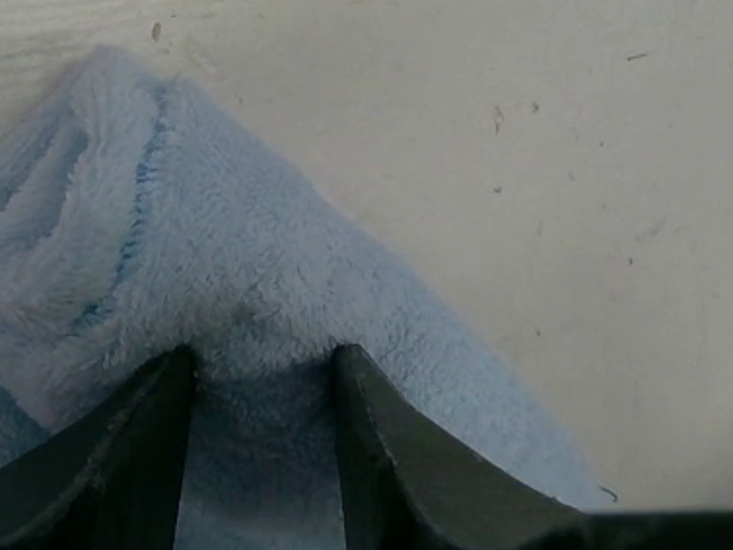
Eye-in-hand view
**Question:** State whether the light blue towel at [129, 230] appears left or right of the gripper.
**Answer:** left

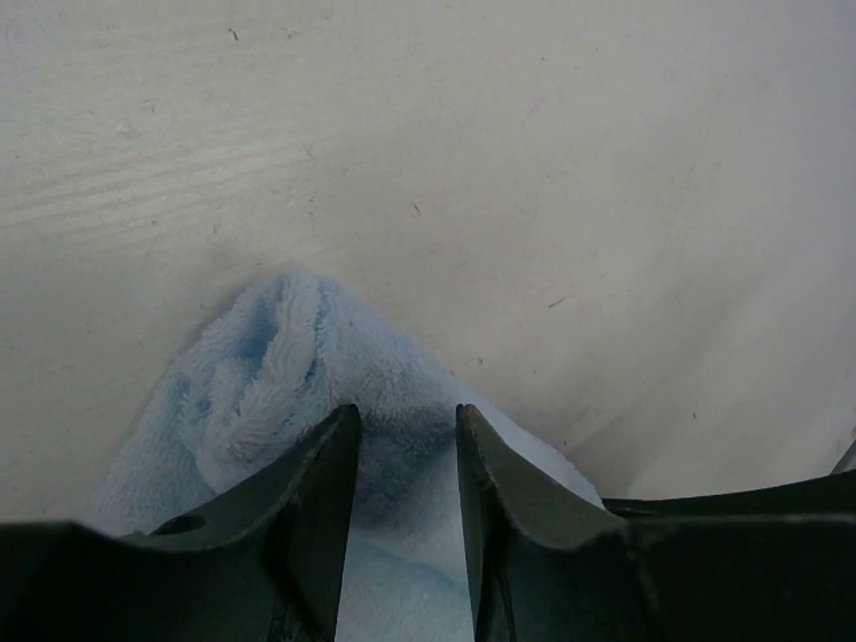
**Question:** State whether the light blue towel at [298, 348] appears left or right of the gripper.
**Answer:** left

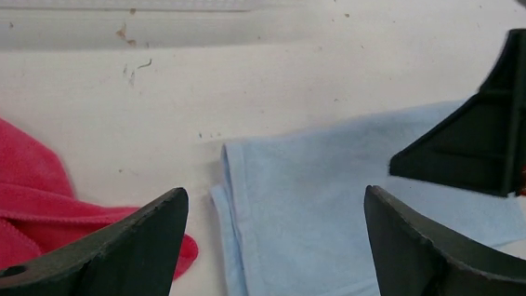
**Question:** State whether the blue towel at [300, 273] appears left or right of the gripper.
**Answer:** right

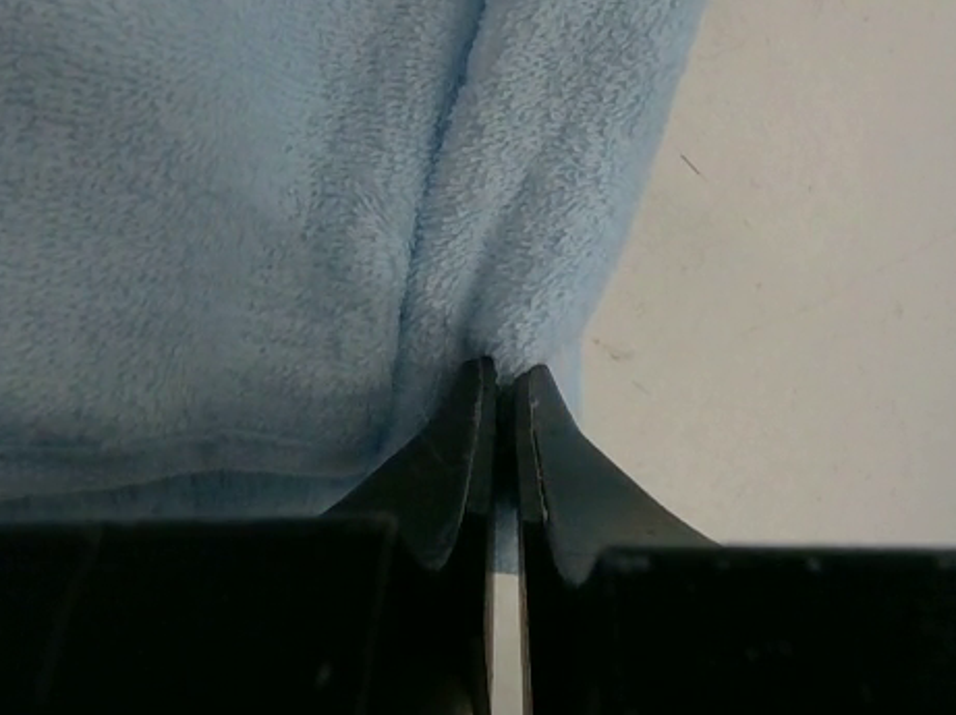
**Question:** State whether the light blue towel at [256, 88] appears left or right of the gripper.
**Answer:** left

